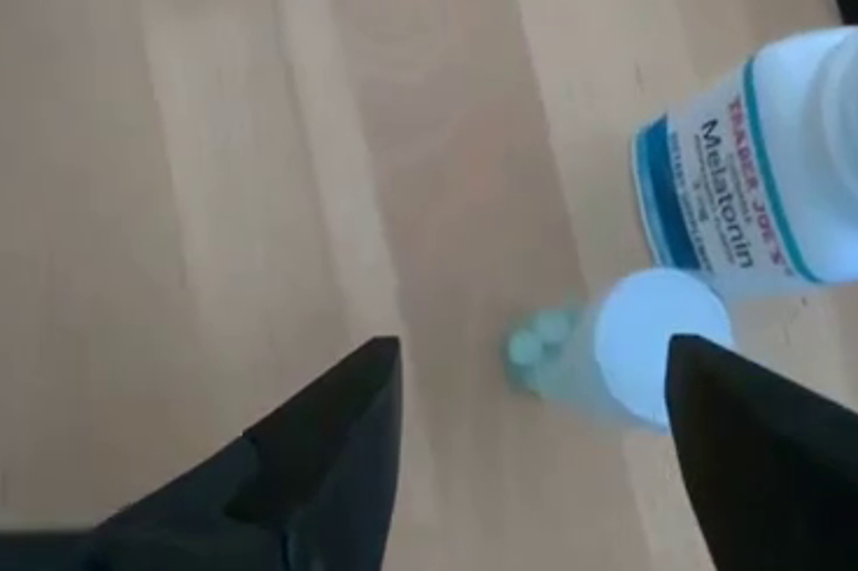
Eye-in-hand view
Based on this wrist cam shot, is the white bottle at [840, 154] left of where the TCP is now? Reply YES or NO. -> NO
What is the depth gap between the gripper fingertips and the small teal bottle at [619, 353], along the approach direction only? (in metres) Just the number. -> 0.017
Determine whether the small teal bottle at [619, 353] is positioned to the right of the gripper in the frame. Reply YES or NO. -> YES
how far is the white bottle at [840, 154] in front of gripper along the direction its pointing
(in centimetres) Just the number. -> 3.0
